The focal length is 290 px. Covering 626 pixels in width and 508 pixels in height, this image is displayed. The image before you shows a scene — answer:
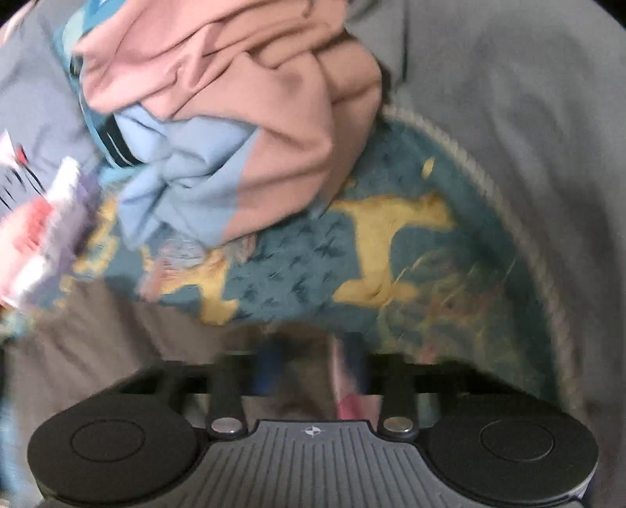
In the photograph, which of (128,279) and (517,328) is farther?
(128,279)

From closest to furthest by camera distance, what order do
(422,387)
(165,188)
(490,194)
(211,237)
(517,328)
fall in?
(422,387) < (517,328) < (490,194) < (211,237) < (165,188)

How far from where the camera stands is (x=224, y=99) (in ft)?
0.59

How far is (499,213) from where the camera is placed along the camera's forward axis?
0.16 m

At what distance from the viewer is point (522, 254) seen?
0.480ft

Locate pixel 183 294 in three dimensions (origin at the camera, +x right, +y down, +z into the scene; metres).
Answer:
(-0.103, 0.019, 0.212)

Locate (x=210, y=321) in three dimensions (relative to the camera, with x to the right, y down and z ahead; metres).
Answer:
(-0.073, 0.036, 0.193)

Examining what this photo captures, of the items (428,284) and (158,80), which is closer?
(428,284)

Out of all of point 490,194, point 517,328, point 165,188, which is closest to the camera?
point 517,328

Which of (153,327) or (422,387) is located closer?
(422,387)

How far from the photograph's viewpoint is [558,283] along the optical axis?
11.8 centimetres

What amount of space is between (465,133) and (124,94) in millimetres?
342

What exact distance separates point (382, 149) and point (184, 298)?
203mm

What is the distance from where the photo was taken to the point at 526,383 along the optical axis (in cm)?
12.0

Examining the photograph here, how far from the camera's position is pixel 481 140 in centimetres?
15.1

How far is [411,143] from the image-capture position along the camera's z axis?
0.22 metres

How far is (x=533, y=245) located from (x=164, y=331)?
0.780 ft

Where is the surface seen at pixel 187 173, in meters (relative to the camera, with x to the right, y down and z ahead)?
(-0.093, -0.071, 0.189)

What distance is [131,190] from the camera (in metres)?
0.24

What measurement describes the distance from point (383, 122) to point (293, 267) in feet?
0.54

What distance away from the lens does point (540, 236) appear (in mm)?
125

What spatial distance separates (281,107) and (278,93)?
0.01 meters

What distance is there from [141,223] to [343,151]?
0.21 metres
